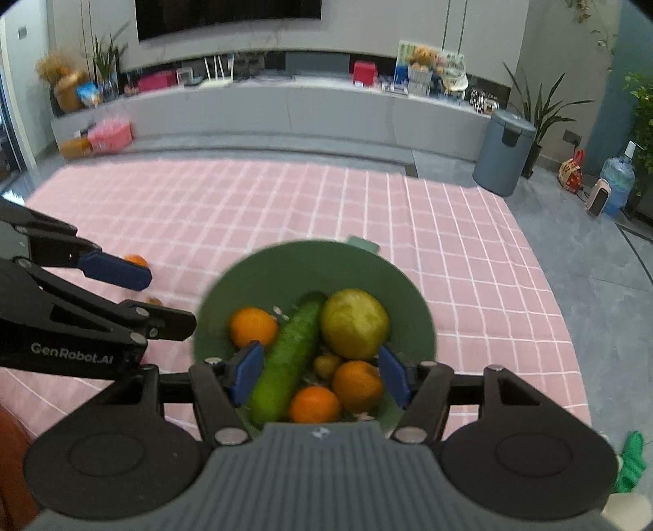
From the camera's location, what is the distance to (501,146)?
117.1 cm

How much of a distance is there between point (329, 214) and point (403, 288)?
0.743ft

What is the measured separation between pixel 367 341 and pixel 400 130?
5.196 feet

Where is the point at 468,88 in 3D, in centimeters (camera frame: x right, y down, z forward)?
(87.7, -113.0, 143.7)

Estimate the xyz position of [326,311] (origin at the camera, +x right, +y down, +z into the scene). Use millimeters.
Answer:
(3, 32, 277)

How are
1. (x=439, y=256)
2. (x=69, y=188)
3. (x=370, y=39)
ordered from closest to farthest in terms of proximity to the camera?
(x=439, y=256), (x=69, y=188), (x=370, y=39)

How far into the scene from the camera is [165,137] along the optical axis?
5.524ft

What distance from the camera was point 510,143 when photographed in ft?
3.701

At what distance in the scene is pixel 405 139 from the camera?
5.111 ft

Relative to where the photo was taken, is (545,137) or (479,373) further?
(545,137)

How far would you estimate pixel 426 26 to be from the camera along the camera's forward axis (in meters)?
1.215

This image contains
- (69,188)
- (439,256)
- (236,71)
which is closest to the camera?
(439,256)

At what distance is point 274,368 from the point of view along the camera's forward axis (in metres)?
0.245

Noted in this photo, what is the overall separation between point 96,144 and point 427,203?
2158 mm

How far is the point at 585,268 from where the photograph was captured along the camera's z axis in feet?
3.409

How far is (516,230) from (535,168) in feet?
5.945

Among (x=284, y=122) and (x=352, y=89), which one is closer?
(x=352, y=89)

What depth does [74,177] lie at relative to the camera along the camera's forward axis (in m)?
0.564

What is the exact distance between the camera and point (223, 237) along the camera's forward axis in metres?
0.415

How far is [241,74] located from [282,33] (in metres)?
0.365

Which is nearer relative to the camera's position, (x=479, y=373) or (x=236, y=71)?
(x=479, y=373)

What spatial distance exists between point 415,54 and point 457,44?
0.929 feet

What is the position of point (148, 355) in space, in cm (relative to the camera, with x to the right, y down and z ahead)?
(-19.1, 8.6, 28.8)
